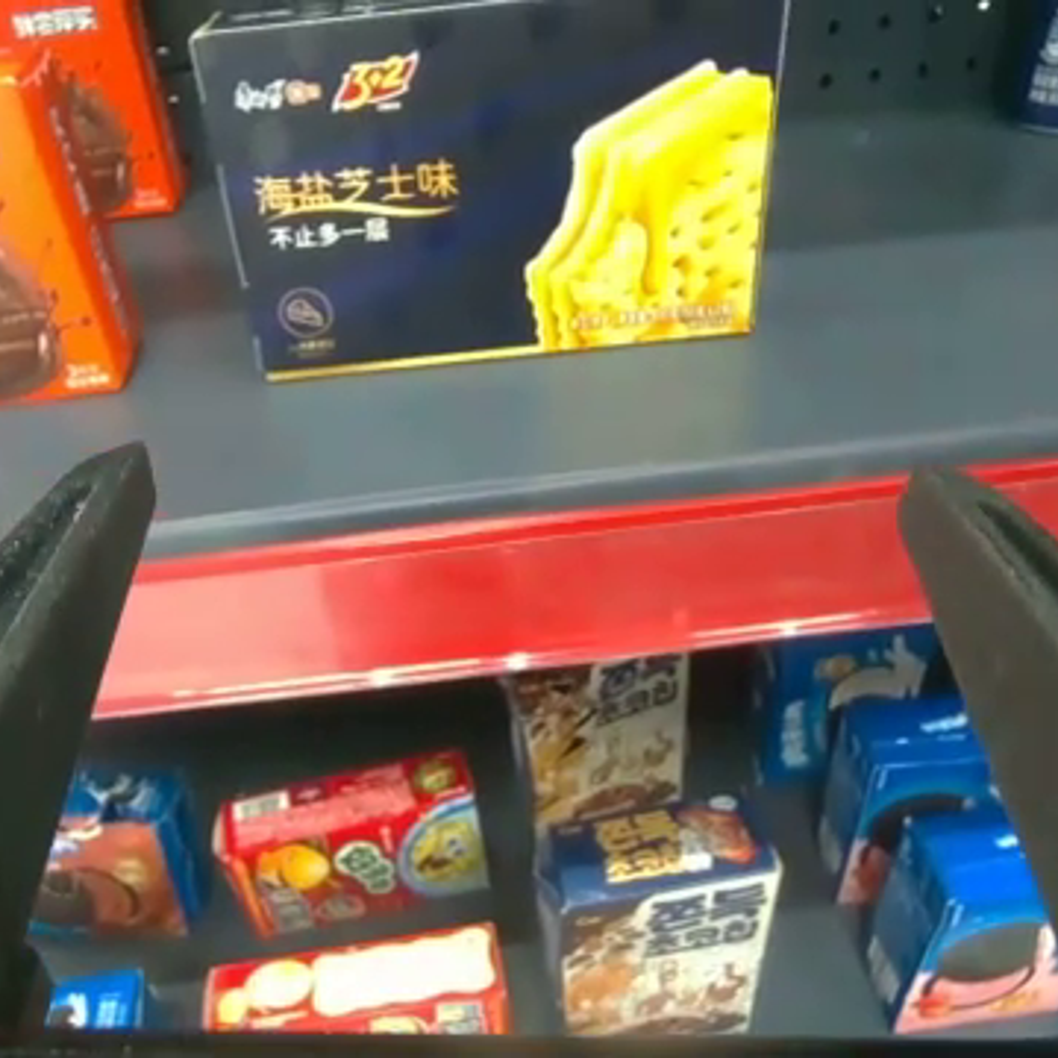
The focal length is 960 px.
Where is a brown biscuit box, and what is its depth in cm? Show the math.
Position in the image: (598, 709)
Edge pixels: (518, 753), (686, 722)
Span in the image = √((686 − 518)² + (753 − 722)²) = 171 px
Actual span ≈ 11.1 cm
Distance from the camera = focal length × actual span ÷ span in the image = 960 × 11.1 ÷ 171 = 62.3 cm
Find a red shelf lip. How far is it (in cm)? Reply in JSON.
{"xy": [486, 598], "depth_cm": 25.9}
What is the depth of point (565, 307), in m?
0.31
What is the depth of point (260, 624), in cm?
25.8
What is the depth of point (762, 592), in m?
0.26
